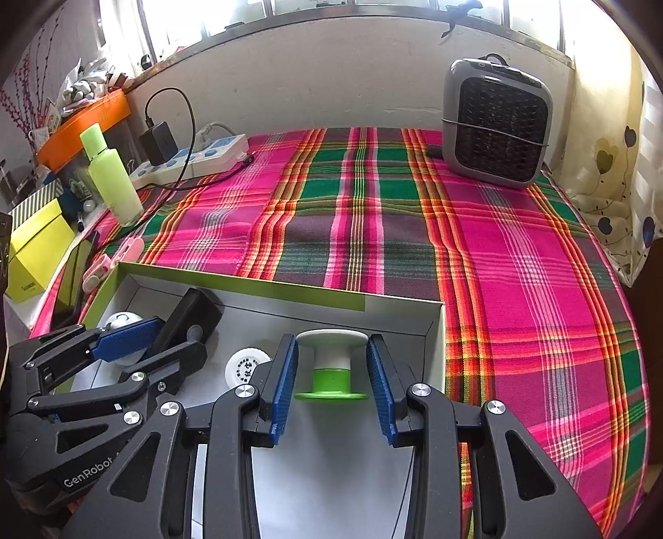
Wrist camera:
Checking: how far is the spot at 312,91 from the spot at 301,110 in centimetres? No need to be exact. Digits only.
4
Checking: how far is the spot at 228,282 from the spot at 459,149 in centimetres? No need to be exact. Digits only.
24
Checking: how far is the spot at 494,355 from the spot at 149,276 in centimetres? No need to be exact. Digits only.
25
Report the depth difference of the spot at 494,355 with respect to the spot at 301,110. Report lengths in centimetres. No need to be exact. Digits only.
-27
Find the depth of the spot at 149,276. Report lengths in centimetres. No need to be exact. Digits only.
16
